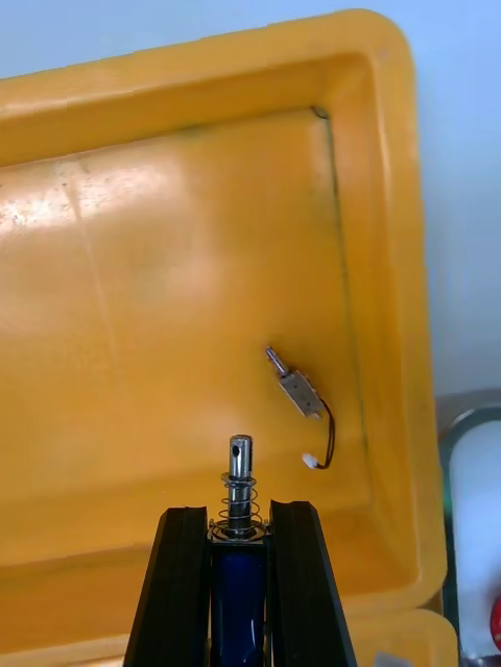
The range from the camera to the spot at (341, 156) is 23.2 centimetres.
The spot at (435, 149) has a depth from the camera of 23.9 centimetres.
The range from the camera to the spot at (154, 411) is 27.3 centimetres.
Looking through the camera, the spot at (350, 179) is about 22.5 centimetres away.
